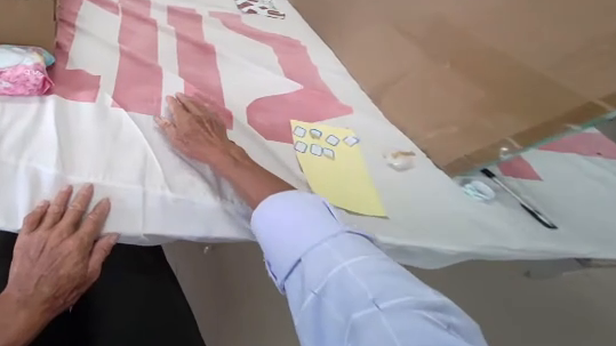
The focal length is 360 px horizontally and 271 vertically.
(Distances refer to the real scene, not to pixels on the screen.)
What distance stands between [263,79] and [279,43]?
187mm

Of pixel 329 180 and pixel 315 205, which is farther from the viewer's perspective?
pixel 329 180

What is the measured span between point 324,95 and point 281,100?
0.104 meters

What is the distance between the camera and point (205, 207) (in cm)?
51.9

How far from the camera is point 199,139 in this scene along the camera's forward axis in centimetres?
50.4

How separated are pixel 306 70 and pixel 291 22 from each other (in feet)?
0.845

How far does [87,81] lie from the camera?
1.710ft

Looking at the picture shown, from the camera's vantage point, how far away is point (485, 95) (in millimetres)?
714

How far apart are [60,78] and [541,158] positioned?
3.097 ft

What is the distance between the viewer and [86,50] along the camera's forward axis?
55.9cm

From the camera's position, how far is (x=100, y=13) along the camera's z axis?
0.638m

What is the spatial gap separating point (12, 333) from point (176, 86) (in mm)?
494

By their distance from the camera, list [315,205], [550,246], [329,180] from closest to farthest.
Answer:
[315,205] → [329,180] → [550,246]

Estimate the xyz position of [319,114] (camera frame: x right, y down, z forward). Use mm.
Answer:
(30, -142, 746)

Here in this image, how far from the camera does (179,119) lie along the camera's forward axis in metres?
0.510

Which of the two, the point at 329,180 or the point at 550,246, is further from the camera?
the point at 550,246

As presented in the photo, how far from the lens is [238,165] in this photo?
48.6cm

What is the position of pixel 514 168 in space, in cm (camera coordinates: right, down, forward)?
(34.7, -3.2, 90.8)

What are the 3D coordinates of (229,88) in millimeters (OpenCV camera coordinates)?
(-123, -200, 683)

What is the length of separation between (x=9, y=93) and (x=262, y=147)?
1.406 ft

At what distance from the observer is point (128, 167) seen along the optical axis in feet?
1.587

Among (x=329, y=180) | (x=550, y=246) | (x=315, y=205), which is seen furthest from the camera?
(x=550, y=246)
